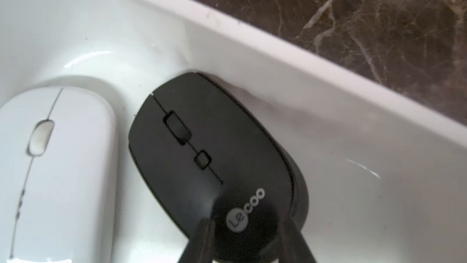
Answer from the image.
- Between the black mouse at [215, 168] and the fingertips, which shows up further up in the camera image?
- the black mouse at [215, 168]
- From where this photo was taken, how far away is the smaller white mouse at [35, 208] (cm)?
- around 9.9 cm
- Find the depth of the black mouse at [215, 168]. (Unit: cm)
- around 10.3 cm
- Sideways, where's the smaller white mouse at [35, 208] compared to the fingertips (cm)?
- 8.8 cm left
